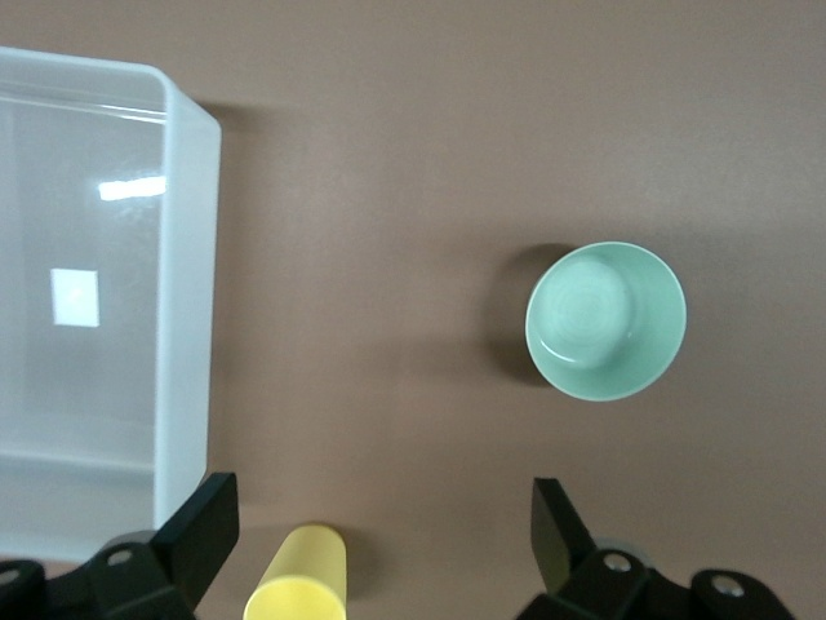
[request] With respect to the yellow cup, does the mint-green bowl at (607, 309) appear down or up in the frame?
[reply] up
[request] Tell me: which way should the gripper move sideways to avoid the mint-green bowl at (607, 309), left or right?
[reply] left
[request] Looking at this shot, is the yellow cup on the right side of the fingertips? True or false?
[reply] False.
